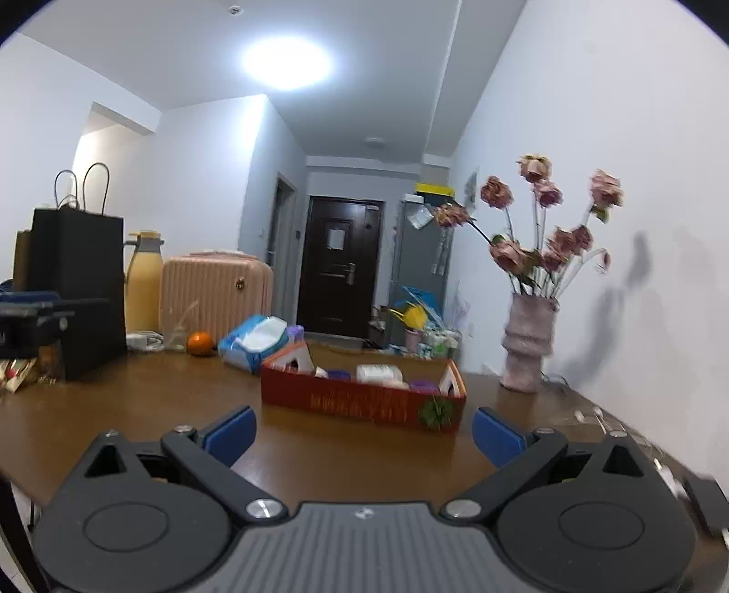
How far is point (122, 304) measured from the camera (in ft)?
2.17

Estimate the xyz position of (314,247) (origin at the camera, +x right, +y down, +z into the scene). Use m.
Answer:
(-0.792, -1.246, 5.037)

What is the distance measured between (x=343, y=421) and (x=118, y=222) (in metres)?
0.68

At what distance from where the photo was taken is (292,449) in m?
0.41

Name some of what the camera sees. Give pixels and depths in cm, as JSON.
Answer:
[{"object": "white jar", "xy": [379, 373], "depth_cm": 65.8}, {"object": "red cardboard box", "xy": [365, 404], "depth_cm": 51.1}, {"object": "tissue pack", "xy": [253, 342], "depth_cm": 69.8}, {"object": "yellow flask", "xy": [144, 292], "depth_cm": 81.5}, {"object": "brown table", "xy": [137, 411], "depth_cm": 42.2}, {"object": "black paper bag", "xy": [78, 288], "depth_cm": 46.9}]

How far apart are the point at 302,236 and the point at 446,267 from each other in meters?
2.58

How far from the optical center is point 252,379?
65.1cm

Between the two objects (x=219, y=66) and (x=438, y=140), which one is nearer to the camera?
(x=219, y=66)

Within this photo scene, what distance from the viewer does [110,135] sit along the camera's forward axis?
2767 millimetres

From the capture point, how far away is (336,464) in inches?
15.46

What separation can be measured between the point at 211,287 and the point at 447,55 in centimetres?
238.5

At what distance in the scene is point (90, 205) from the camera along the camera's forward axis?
2.88 metres

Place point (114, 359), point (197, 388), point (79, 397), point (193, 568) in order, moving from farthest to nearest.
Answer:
point (114, 359) > point (197, 388) > point (79, 397) > point (193, 568)

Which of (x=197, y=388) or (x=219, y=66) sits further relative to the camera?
(x=219, y=66)

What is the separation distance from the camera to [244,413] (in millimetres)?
119

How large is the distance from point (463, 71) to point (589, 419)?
95.42 inches

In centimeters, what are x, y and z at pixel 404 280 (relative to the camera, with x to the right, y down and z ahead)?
(37.2, -47.9, 332.3)

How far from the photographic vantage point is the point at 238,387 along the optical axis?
60.0 centimetres
